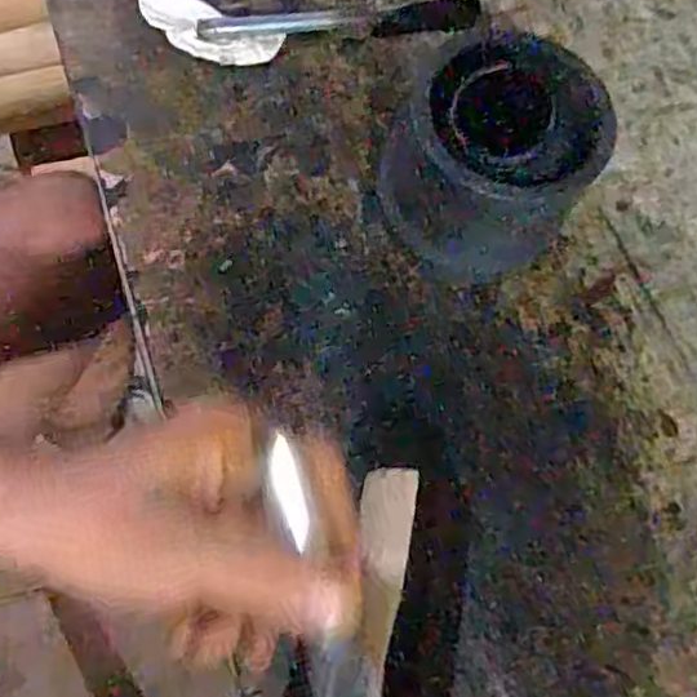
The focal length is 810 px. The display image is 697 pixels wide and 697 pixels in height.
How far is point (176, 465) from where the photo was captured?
11.22 inches

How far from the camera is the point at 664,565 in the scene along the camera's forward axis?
0.44 meters

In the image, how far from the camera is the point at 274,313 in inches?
17.91

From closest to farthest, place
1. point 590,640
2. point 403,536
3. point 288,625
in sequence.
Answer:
point 288,625 → point 403,536 → point 590,640

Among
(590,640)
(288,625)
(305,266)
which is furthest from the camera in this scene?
(305,266)

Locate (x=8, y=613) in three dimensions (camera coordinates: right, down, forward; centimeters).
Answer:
(-37.7, 29.0, 89.0)

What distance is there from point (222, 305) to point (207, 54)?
169mm

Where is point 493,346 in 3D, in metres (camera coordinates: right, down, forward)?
(0.080, -0.003, 0.462)

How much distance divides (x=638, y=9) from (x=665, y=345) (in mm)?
245

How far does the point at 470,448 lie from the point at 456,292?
89mm

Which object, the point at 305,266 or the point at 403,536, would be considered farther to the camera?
the point at 305,266

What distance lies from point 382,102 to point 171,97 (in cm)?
13.3

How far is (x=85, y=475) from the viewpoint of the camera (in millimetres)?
284

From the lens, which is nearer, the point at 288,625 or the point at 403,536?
the point at 288,625

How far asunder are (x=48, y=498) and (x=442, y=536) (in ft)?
0.70

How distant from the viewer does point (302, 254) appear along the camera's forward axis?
1.539 feet

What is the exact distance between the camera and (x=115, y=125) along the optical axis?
0.48 metres

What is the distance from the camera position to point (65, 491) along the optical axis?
0.28m

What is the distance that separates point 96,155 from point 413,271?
204 millimetres

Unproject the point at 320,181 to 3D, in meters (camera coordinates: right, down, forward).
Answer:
(-0.018, -0.102, 0.479)

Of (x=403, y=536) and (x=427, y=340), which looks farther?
(x=427, y=340)

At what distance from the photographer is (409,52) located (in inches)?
20.13

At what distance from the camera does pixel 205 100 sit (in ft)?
1.60
